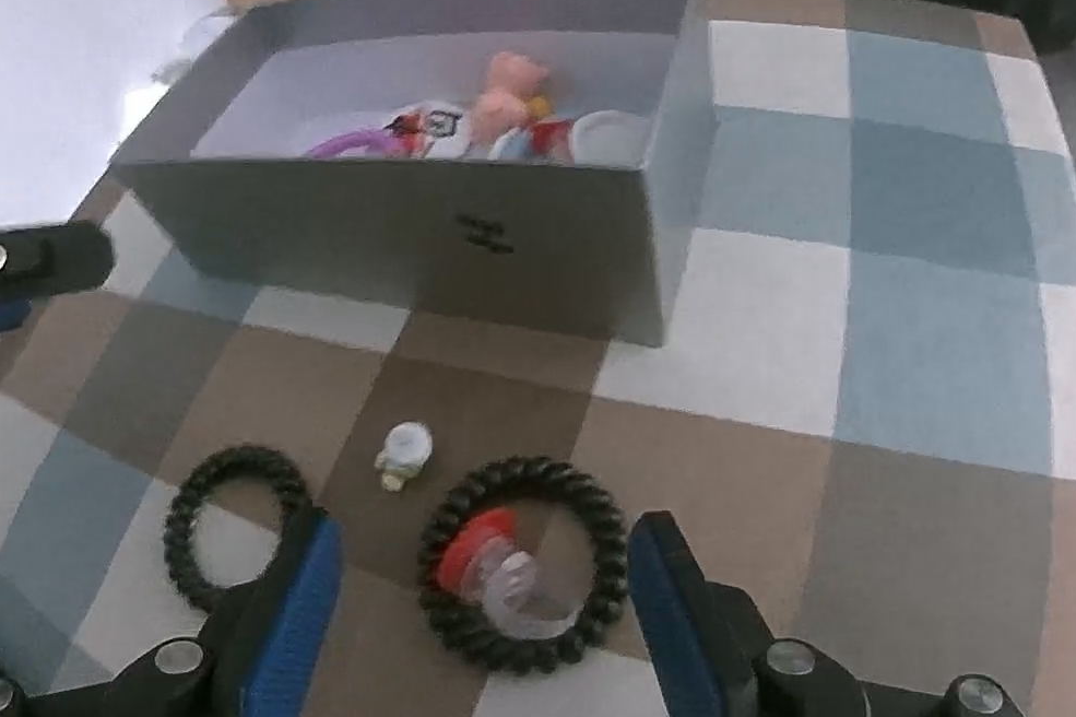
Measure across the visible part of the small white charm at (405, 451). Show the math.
True size ≈ 2.1 cm
Opposite edges: (386, 490), (420, 422)
Size in pixels = √((420 - 386)² + (490 - 422)²) = 76 px
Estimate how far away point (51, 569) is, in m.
0.190
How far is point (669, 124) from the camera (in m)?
0.146
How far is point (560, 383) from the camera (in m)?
0.181
